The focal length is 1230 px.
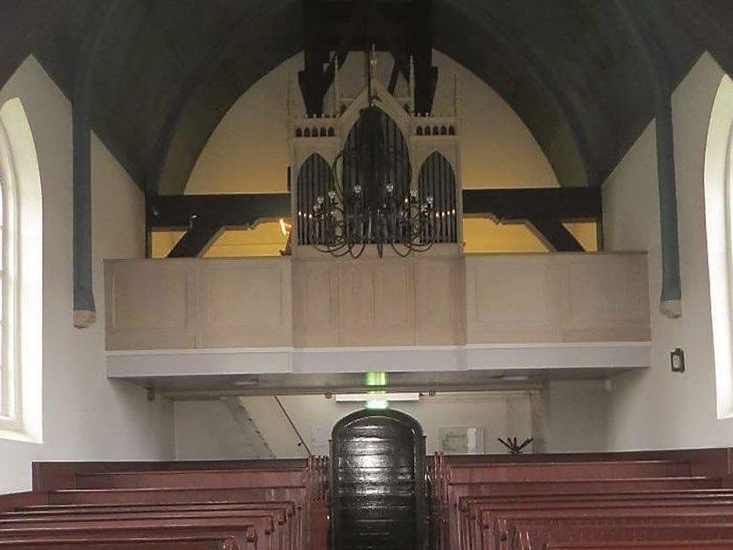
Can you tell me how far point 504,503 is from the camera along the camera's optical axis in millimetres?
8754

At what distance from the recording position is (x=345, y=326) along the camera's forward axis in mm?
15013

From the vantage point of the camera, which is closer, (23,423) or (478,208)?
(23,423)

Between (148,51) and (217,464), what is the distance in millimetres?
5533

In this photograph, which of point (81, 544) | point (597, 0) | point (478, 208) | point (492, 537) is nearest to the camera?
point (81, 544)

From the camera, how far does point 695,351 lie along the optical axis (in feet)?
43.0

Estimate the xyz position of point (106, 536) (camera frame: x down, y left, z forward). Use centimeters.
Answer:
(140, 139, 662)

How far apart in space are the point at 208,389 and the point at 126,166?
12.6 feet

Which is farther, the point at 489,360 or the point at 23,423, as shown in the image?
the point at 489,360

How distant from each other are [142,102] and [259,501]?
7.25 metres

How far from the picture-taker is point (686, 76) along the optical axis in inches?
519

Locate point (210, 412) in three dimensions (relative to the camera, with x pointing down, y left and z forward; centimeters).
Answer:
(221, 251, 1984)

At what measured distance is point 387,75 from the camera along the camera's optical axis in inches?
765

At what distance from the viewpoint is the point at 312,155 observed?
15.6 metres

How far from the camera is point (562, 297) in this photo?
49.0 feet

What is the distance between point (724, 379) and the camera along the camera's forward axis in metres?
12.5

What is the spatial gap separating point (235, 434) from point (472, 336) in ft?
21.0

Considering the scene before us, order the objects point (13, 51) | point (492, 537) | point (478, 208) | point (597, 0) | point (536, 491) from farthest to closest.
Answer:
point (478, 208), point (597, 0), point (536, 491), point (13, 51), point (492, 537)

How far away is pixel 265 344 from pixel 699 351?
5115 millimetres

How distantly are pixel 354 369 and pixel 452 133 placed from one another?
3368mm

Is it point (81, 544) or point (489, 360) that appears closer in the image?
point (81, 544)

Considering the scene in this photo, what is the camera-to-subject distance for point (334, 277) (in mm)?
15101

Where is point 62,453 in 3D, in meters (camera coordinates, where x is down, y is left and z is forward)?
(1.89, 3.22, 13.07)
